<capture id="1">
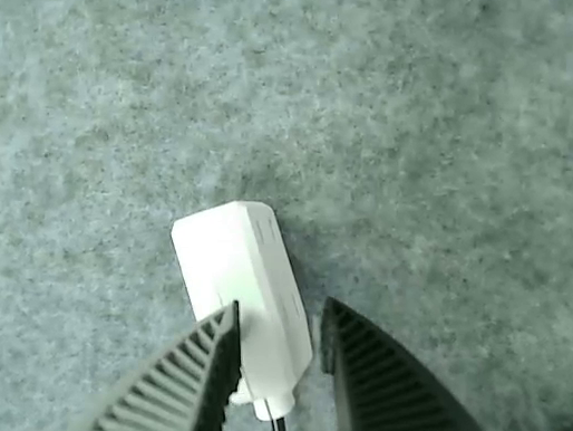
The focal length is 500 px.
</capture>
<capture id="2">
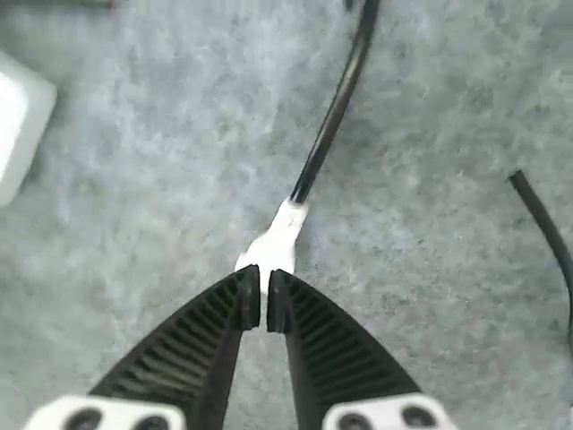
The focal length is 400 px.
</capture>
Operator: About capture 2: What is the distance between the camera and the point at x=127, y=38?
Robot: Around 13.4 cm.
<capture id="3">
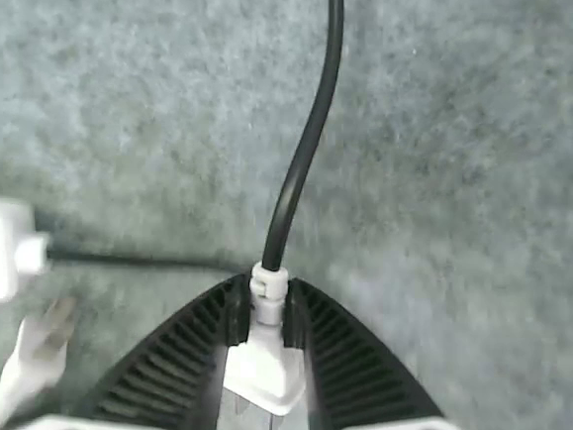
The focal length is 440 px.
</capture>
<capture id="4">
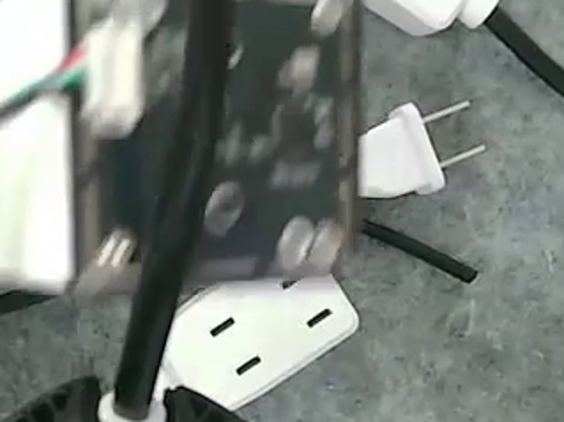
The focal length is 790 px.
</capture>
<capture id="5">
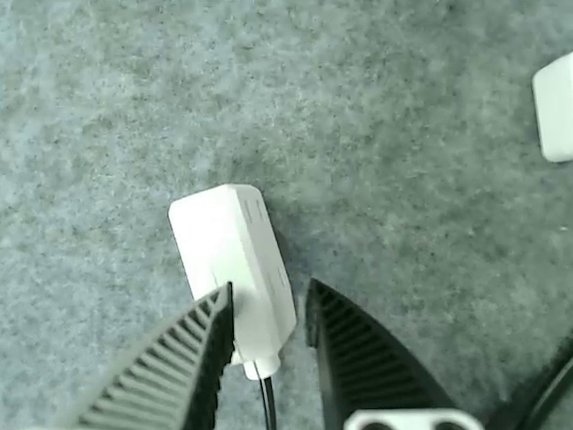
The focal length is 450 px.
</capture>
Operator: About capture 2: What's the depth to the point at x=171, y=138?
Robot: Close to 14.7 cm.
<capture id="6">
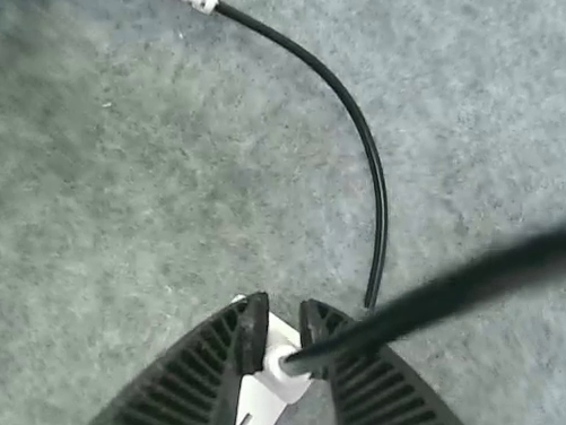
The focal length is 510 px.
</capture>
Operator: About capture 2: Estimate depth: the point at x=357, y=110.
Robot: I'd estimate 14.2 cm.
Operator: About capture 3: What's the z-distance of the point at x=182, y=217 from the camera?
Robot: Depth: 14.3 cm.
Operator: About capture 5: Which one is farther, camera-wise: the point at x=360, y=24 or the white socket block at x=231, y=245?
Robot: The point at x=360, y=24 is further away.
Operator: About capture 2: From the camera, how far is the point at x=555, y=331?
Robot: I'd say 18.1 cm.
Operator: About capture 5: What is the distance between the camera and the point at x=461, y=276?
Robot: Around 14.7 cm.
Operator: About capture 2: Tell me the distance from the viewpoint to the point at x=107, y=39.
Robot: Estimated at 13.4 cm.
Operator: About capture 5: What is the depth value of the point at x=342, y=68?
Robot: The camera is 15.0 cm from the point at x=342, y=68.
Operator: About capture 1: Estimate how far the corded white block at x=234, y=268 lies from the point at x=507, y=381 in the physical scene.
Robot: My estimate is 8.6 cm.
